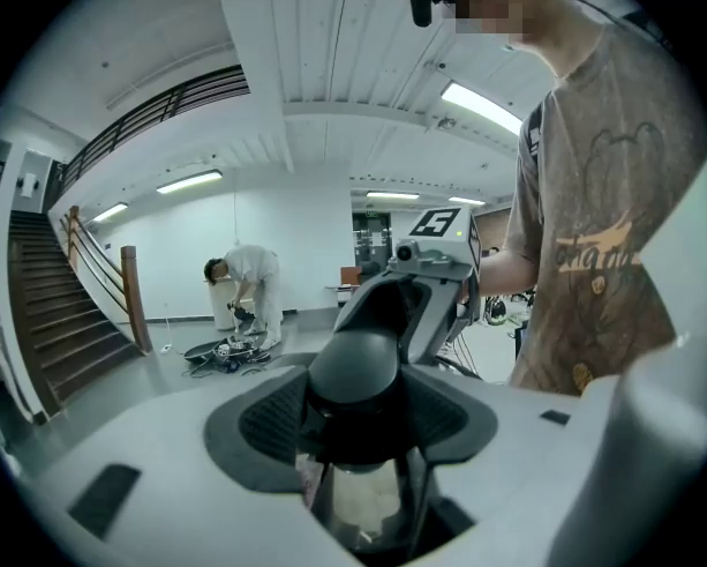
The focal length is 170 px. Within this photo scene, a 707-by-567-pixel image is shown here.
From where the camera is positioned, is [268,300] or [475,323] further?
[475,323]

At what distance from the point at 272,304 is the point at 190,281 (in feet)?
6.846

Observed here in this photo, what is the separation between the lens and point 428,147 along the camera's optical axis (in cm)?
225.4

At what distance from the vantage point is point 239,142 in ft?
5.626

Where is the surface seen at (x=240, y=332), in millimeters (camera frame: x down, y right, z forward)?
(662, -1532, 2064)

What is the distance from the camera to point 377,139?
209.2cm

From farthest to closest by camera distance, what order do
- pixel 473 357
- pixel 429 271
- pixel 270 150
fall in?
pixel 270 150 > pixel 473 357 > pixel 429 271

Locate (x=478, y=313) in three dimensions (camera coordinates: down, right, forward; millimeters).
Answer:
(488, 2019, 2454)

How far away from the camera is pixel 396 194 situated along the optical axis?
10.910ft

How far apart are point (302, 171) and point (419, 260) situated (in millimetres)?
3211

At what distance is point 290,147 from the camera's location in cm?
210.1

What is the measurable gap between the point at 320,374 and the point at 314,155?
321.5 centimetres

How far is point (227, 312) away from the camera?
84.05 inches

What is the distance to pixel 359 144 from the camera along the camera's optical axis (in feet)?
7.364

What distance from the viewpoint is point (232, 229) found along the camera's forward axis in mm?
2450

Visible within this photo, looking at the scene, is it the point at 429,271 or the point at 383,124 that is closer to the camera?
the point at 429,271

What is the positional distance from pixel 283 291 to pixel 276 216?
125.3 centimetres

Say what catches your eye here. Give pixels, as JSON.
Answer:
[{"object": "black handle", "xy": [354, 364]}]
